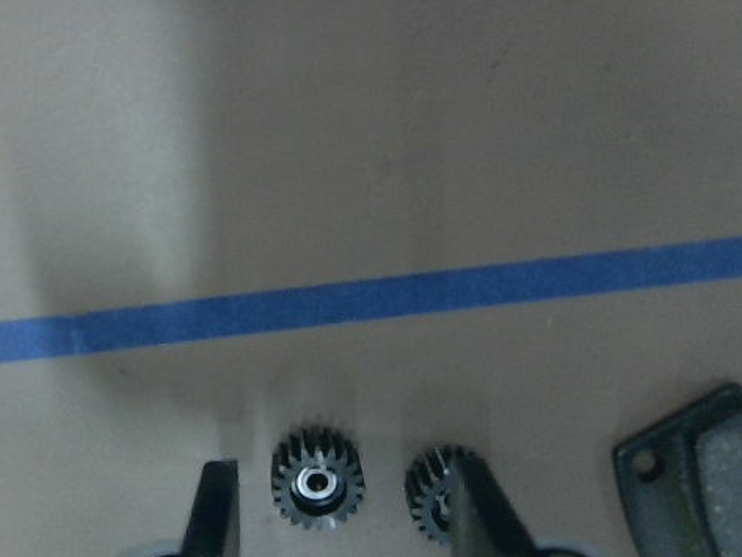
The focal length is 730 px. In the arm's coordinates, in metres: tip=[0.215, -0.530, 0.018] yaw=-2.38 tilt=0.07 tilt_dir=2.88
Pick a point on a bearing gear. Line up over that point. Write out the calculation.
Bearing gear: pixel (314, 484)
Spot straight below the gripper: (338, 476)
Gap right in the image ≈ -0.005 m
Gap up in the image ≈ -0.002 m
Image right, in the arm's axes = (cos(yaw), sin(yaw)) = (cos(-2.38), sin(-2.38)) = (-0.724, -0.690)
Image up, in the arm's axes = (-sin(yaw), cos(yaw)) = (0.690, -0.724)
Move = gap right * image right + gap up * image up = -0.005 * (-0.724, -0.690) + (-0.002) * (0.690, -0.724) = (0.002, 0.005) m
Target = tip + move = (0.215, -0.530) + (0.002, 0.005) = (0.217, -0.525) m
Distance to move = sqrt(0.002^2 + 0.005^2) = 0.005 m
Lined up before moving (within 0.02 m)? 0.005 < 0.02, so yes
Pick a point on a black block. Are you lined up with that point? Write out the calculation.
Black block: pixel (698, 463)
Spot straight below the gripper: (338, 476)
Gap right in the image ≈ 0.086 m
Gap up in the image ≈ 0.001 m
Image right, in the arm's axes = (cos(yaw), sin(yaw)) = (cos(-2.38), sin(-2.38)) = (-0.724, -0.690)
Image up, in the arm's axes = (-sin(yaw), cos(yaw)) = (0.690, -0.724)
Move = gap right * image right + gap up * image up = 0.086 * (-0.724, -0.690) + 0.001 * (0.690, -0.724) = (-0.062, -0.060) m
Target = tip + move = (0.215, -0.530) + (-0.062, -0.060) = (0.153, -0.590) m
Distance to move = sqrt((-0.062)^2 + (-0.060)^2) = 0.086 m
Lined up (within 0.02 m)? 0.086 >= 0.02, so no
